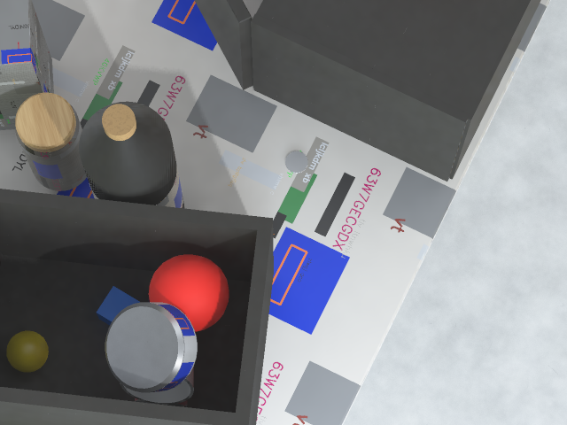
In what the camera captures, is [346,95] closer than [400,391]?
Yes

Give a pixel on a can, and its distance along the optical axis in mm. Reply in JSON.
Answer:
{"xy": [151, 346], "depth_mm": 1730}

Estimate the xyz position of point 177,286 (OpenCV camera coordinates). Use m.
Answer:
(-0.101, 0.070, 1.758)

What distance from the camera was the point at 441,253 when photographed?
258.0 centimetres

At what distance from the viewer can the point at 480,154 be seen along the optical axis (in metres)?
2.62

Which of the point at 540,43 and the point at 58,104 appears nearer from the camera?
the point at 58,104

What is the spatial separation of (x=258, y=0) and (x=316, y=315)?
0.36 metres

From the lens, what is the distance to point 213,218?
5.687 feet

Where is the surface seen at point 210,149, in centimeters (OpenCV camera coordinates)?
(-7.8, -6.8, 198.1)

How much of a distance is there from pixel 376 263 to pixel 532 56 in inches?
31.71

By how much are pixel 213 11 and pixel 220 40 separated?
0.199ft

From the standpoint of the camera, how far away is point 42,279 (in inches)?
76.39

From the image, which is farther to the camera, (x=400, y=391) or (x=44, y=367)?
(x=400, y=391)

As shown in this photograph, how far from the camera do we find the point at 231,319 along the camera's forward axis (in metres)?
1.93

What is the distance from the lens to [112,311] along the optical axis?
189.8cm

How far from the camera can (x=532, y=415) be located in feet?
8.27

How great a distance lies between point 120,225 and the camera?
1771 mm

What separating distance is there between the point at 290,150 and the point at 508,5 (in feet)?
1.00

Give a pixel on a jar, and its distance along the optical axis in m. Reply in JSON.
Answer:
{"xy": [50, 141], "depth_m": 1.827}
